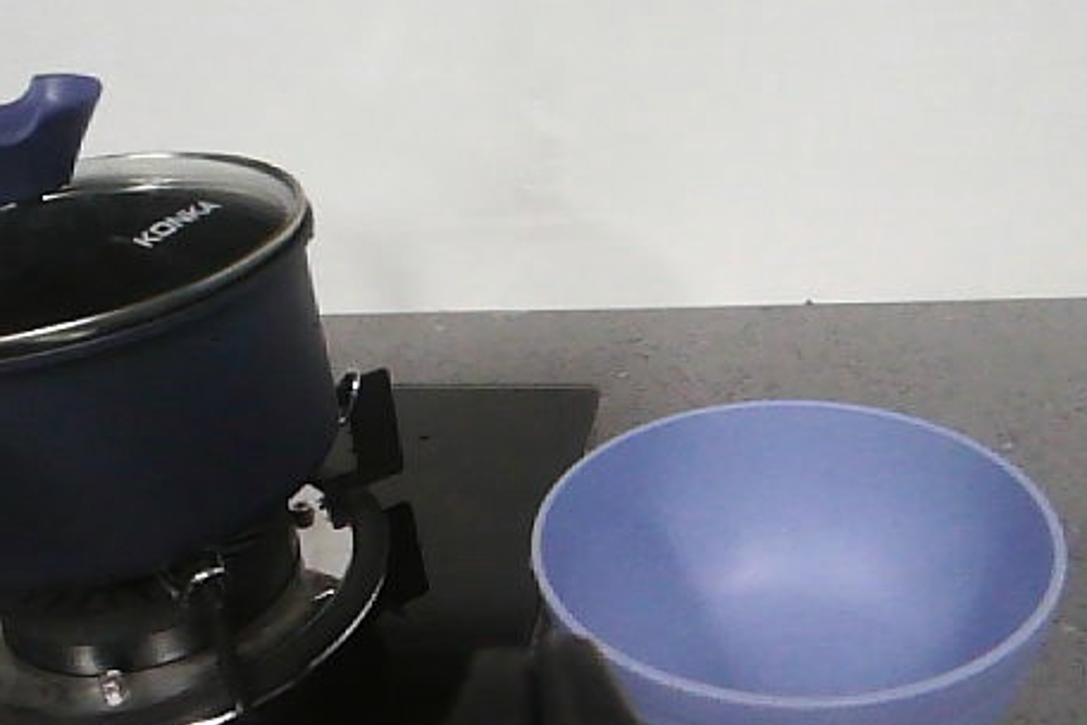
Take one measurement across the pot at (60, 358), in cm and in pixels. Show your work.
Real span ~ 16.0 cm
Opposite edges: (54, 77), (54, 585)
Span in pixels = 585 - 77 = 508 px
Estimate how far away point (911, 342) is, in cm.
58.3
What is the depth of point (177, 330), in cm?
33.6
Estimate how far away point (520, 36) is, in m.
0.592
